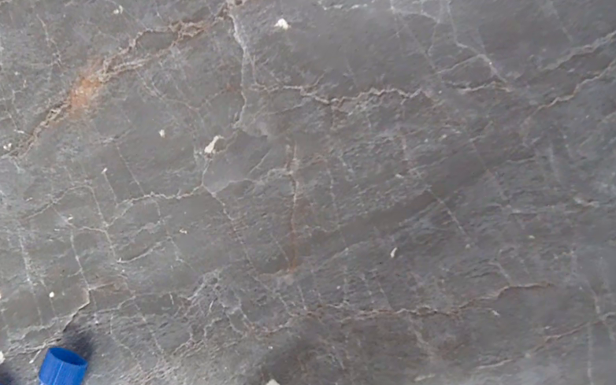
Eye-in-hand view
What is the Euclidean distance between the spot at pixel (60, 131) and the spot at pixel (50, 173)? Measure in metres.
0.016 m
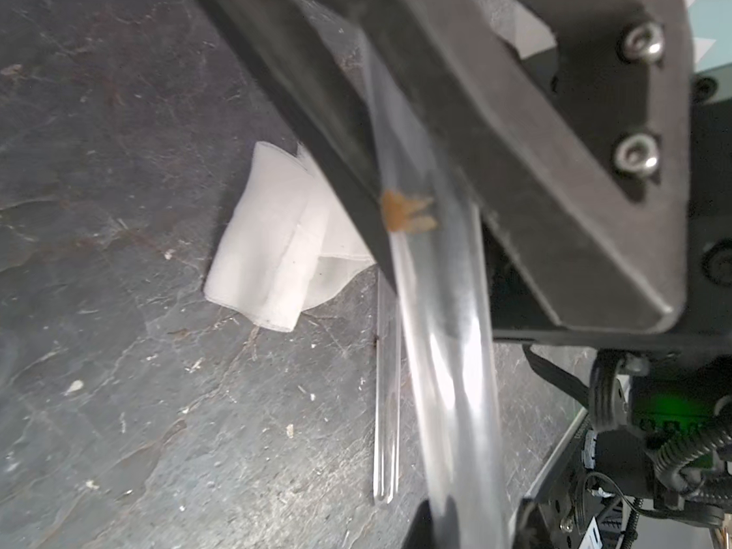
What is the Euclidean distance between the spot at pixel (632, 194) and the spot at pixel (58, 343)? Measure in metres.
0.204 m
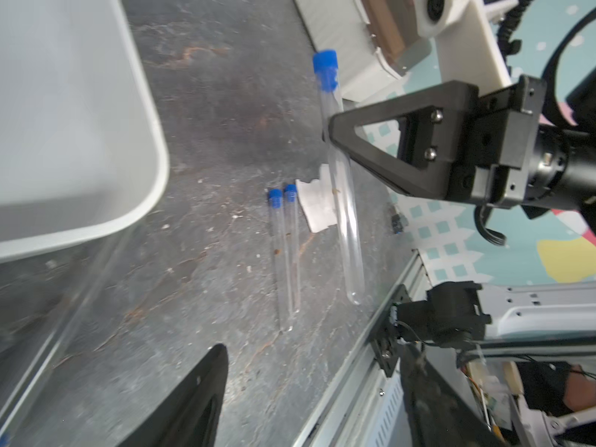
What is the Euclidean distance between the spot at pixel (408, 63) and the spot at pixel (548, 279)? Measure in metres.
0.578 m
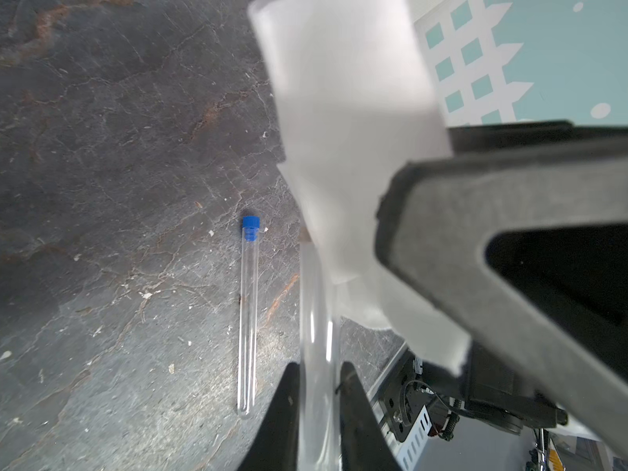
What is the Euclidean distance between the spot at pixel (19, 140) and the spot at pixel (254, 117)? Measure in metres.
0.172 m
